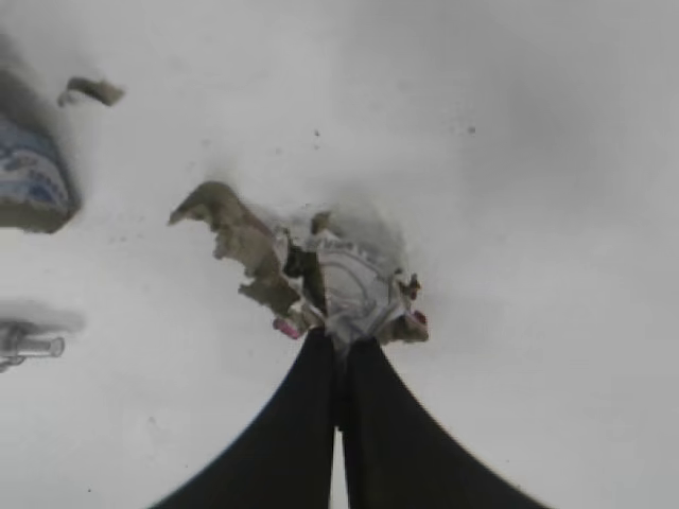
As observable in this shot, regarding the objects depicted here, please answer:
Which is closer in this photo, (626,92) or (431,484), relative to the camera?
(431,484)

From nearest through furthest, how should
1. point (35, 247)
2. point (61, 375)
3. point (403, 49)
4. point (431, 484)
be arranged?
point (431, 484) → point (403, 49) → point (35, 247) → point (61, 375)

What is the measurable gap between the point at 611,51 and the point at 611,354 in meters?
0.082

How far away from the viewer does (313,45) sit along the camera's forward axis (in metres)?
0.107

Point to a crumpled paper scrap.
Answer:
(319, 280)

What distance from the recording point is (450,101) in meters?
0.112

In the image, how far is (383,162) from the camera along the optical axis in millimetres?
119

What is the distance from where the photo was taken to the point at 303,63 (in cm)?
10.9

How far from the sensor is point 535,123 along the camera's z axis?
114mm

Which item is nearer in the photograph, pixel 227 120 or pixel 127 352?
pixel 227 120

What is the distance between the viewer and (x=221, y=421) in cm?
16.2

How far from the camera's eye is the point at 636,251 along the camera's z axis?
12.8cm

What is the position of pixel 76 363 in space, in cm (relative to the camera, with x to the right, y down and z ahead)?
(-7.7, 3.8, 15.3)

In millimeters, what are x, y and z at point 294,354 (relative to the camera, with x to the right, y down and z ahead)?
(-13, 34, 148)

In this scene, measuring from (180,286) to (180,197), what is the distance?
26 mm

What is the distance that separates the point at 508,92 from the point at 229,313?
89 millimetres

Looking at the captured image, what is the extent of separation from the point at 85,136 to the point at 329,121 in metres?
0.055

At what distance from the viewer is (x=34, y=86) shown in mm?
114
